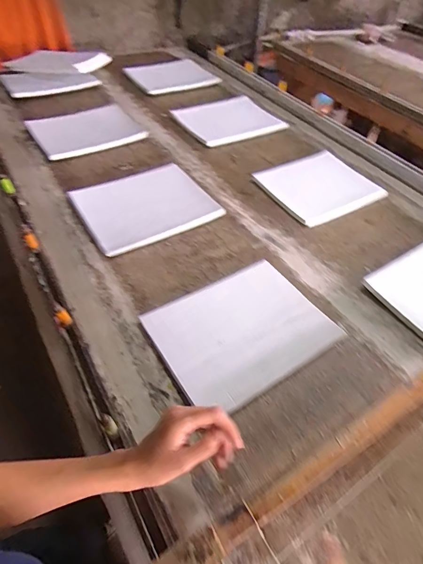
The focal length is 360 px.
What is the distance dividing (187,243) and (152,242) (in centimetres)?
7.0

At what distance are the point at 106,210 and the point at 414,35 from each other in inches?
82.19

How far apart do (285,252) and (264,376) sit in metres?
0.291

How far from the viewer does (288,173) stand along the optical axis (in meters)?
0.881

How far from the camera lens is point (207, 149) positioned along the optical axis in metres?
0.972

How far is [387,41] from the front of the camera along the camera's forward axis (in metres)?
1.908

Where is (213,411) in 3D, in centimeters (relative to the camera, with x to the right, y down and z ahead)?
(0.2, 13.4, 36.7)

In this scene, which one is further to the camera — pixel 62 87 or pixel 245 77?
pixel 245 77

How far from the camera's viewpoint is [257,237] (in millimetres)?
748

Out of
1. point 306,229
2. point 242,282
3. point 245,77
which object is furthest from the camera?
point 245,77

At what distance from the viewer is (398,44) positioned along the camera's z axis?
189.7 cm

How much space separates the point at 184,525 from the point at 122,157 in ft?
2.692

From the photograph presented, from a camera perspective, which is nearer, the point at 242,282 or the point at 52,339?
the point at 52,339

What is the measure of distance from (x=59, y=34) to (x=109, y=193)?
1.854 meters

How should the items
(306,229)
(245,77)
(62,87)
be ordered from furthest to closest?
1. (245,77)
2. (62,87)
3. (306,229)

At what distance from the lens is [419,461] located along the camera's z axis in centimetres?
46.3

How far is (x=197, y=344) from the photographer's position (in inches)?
22.31

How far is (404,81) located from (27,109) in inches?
55.07

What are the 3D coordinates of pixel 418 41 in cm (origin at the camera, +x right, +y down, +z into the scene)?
(109.6, -127.5, 188.4)

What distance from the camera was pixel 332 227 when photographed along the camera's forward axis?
78.1cm

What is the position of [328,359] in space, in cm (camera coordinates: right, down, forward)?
(18.4, 12.2, 55.9)

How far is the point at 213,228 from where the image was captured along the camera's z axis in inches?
29.62
